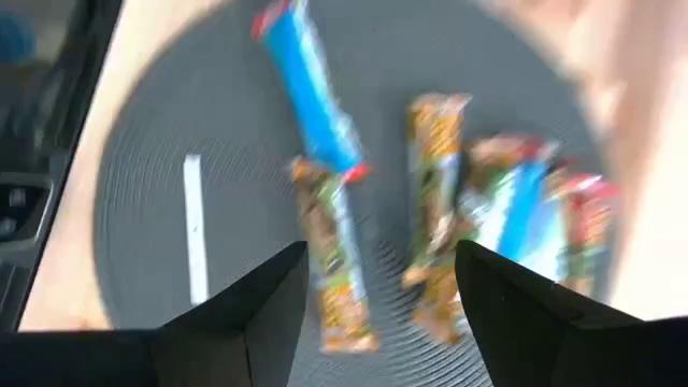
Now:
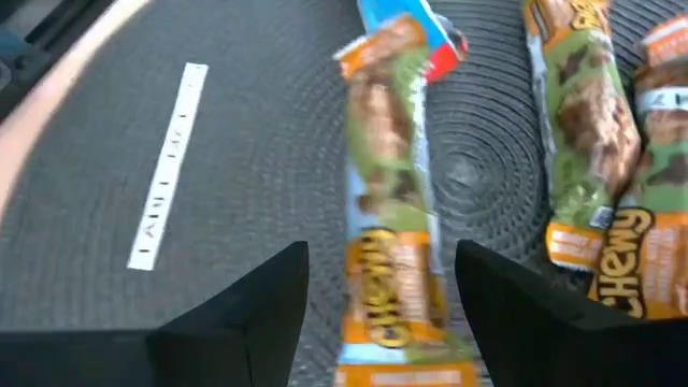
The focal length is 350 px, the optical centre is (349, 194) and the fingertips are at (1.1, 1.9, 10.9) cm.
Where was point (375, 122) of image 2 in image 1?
[317, 228]
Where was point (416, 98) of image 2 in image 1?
[337, 206]
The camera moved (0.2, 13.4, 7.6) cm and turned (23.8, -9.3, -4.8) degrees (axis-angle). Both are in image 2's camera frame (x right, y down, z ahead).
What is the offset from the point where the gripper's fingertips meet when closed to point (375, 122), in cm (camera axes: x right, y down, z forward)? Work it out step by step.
Same point in image 1: (317, 228)
Lens distortion: small
With the camera's turn undone = (317, 228) rotated by (-23.8, 9.3, 4.8) degrees = (364, 390)
Parallax in y = 390 - 122 = 268 px
Pixels from centre = 390 - 194 = 196 px
Depth = (focal length × move down - pixels from centre × move ahead) / parallax = (350 × 13.4 - 196 × 7.6) / 268 = (4690 - 1489.6) / 268 = 3200.4 / 268 = 11.9 cm
Right of the camera = (x - centre x) × depth / focal length = (375 - 349) × 11.9 / 350 = 0.9 cm
Down from the camera = (y - centre y) × depth / focal length = (122 - 194) × 11.9 / 350 = -2.4 cm
From the fingertips = (right, down, depth) - fingertips = (0.9, -2.4, 11.9) - (1.1, 1.9, 10.9) = (-0.2, -4.3, 1.0) cm
Between the fingers? no
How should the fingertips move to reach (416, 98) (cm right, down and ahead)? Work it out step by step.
Same point in image 1: (337, 206)
Lens distortion: small
With the camera's turn undone = (337, 206) rotated by (-23.8, 9.3, 4.8) degrees = (389, 365)
Parallax in y = 365 - 98 = 267 px
Pixels from centre = 365 - 194 = 171 px
Depth = (focal length × move down - pixels from centre × move ahead) / parallax = (350 × 13.4 - 171 × 7.6) / 267 = (4690 - 1299.6) / 267 = 3390.4 / 267 = 12.7 cm
Right of the camera = (x - centre x) × depth / focal length = (416 - 349) × 12.7 / 350 = 2.4 cm
Down from the camera = (y - centre y) × depth / focal length = (98 - 194) × 12.7 / 350 = -3.5 cm
From the fingertips = (right, down, depth) - fingertips = (2.4, -3.5, 12.7) - (1.1, 1.9, 10.9) = (1.3, -5.4, 1.8) cm
Between the fingers? no
